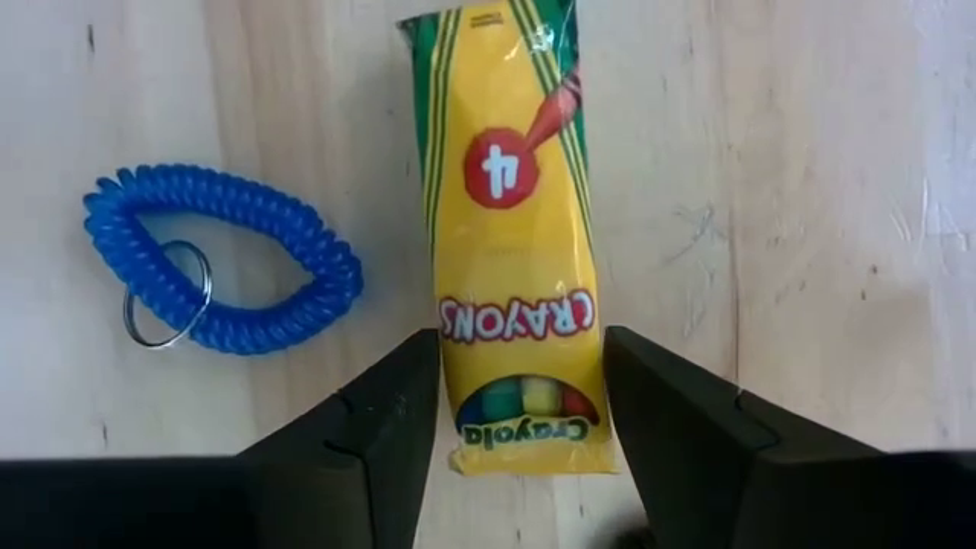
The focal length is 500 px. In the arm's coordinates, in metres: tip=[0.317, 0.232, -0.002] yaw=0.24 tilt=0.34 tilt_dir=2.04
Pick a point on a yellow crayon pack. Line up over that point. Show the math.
Yellow crayon pack: pixel (511, 229)
Spot straight below the gripper: (533, 356)
Error right in the picture ≈ -0.005 m
Error up in the picture ≈ 0.027 m
Picture right, in the arm's axes = (cos(yaw), sin(yaw)) = (cos(0.24), sin(0.24)) = (0.971, 0.238)
Picture up, in the arm's axes = (-sin(yaw), cos(yaw)) = (-0.238, 0.971)
Move = error right × picture right + error up × picture up = -0.005 × (0.971, 0.238) + 0.027 × (-0.238, 0.971) = (-0.011, 0.025) m
Goal = tip + move = (0.317, 0.232) + (-0.011, 0.025) = (0.306, 0.257) m
Length of the move = √((-0.011)² + 0.025²) = 0.027 m
Lined up before the move (within 0.02 m)? 0.027 ≥ 0.02, so no
